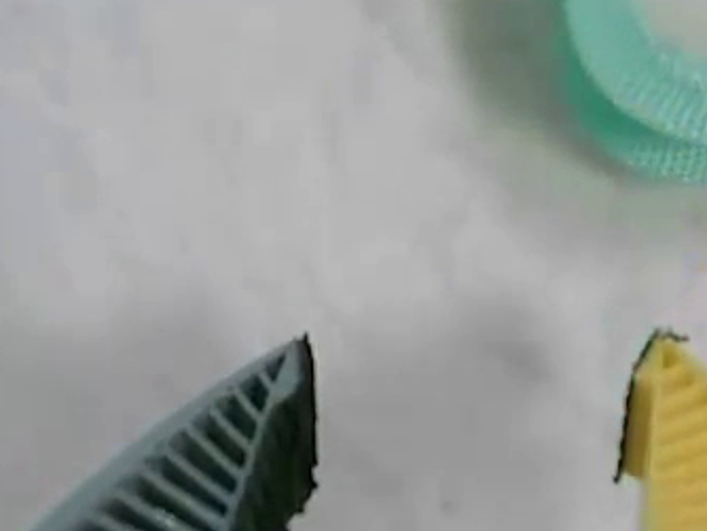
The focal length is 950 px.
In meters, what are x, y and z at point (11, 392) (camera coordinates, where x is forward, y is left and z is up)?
(0.184, 0.065, -0.024)

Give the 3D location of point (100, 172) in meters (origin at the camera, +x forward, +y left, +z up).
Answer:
(0.188, 0.050, 0.018)

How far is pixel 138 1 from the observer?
191 millimetres

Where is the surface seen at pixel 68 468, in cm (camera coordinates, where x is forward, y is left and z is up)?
(18.2, 5.3, -3.8)

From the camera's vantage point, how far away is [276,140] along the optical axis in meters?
0.187

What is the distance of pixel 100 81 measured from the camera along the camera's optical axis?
0.190 metres

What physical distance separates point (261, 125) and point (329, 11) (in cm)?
2.7

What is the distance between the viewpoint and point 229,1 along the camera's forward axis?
190 mm

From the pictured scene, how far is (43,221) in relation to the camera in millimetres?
188

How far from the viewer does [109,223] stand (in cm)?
18.7

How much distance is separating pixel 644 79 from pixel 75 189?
11.0 centimetres

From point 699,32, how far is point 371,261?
3.12 inches

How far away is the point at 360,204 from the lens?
0.185 meters

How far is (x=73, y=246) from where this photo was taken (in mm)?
187

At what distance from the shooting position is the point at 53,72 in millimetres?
191
